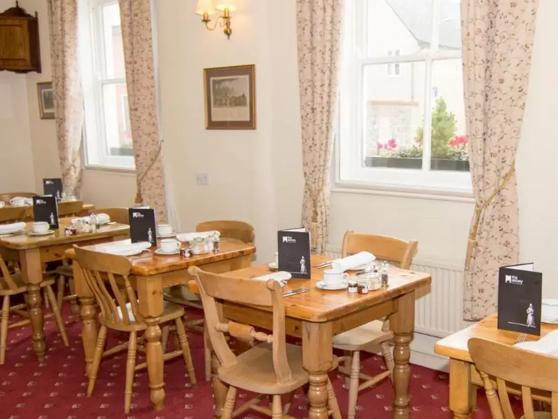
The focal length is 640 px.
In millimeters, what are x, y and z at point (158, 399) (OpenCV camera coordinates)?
(-674, 1074, 3664)

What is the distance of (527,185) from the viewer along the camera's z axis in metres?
3.57

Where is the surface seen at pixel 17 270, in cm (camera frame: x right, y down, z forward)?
(-193, 47, 501)

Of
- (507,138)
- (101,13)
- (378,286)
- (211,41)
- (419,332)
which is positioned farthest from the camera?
(101,13)

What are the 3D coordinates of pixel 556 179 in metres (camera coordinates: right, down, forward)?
(1.53, -0.17, 3.45)

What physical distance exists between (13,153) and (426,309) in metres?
5.11

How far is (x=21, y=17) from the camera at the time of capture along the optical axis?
6.89m

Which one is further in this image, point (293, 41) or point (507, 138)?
point (293, 41)

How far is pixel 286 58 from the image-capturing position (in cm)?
482

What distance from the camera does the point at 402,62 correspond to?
14.3ft

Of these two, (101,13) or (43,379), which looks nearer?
(43,379)

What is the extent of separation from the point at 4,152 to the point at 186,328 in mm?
3961

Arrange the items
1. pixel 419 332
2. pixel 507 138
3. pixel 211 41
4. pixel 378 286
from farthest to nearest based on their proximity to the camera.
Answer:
pixel 211 41 → pixel 419 332 → pixel 507 138 → pixel 378 286

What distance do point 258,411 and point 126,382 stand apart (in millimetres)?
992

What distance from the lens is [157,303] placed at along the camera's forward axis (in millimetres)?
3588

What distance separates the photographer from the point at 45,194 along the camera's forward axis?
648 cm

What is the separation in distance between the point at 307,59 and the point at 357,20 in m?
0.44

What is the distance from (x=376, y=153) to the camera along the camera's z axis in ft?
15.2

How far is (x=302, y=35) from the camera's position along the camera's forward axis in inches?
177

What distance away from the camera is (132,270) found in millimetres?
3523

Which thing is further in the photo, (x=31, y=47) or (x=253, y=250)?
(x=31, y=47)

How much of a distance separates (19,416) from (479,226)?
2803mm

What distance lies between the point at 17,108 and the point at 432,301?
5.24 meters
